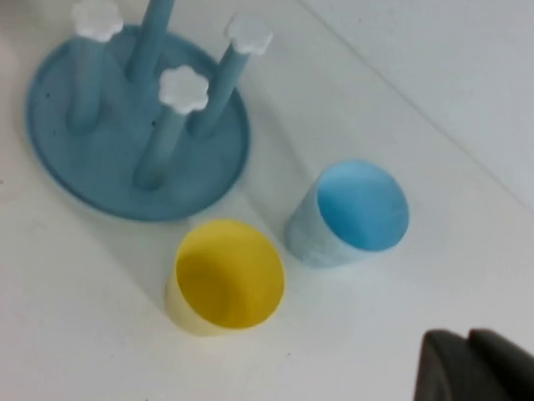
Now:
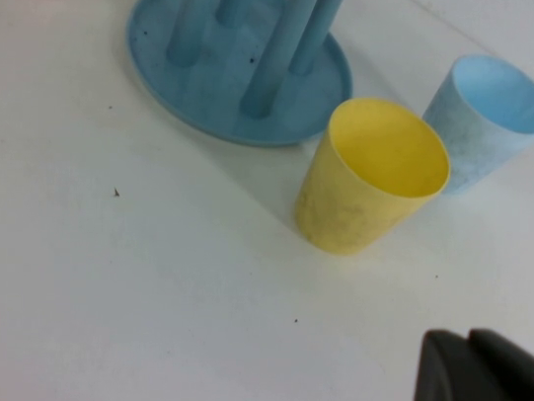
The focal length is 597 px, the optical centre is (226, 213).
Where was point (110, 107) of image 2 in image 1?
[0, 182]
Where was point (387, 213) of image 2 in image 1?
[221, 334]
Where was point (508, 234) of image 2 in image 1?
[370, 311]
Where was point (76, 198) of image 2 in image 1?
out of view
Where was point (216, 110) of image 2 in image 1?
[108, 182]
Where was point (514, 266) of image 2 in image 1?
[366, 344]
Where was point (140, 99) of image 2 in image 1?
[33, 171]
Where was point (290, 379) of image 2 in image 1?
out of view
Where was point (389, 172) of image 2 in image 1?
[247, 273]
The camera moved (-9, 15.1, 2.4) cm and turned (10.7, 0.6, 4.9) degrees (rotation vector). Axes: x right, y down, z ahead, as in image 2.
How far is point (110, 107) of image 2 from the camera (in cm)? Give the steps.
Match in image 1: (0, 182)
Lens distortion: small
With the camera's turn undone = (0, 182) rotated by (-10.7, -0.6, -4.9) degrees = (-7, 314)
Disparity in y = 314 - 107 = 207 px
Pixels from centre = 314 - 213 = 101 px
Depth = (focal length * move down - pixels from centre * move ahead) / disparity = (597 * 15.1 - 101 * 2.4) / 207 = (9014.7 - 242.4) / 207 = 8772.3 / 207 = 42.4 cm
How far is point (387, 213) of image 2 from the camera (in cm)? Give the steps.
Match in image 1: (221, 334)
Lens distortion: small
With the camera's turn undone = (221, 334) rotated by (-10.7, -0.6, -4.9) degrees = (230, 456)
Disparity in y = 456 - 213 = 243 px
Pixels from centre = 456 - 213 = 243 px
Depth = (focal length * move down - pixels from centre * move ahead) / disparity = (597 * 15.1 - 243 * 2.4) / 243 = (9014.7 - 583.2) / 243 = 8431.5 / 243 = 34.7 cm
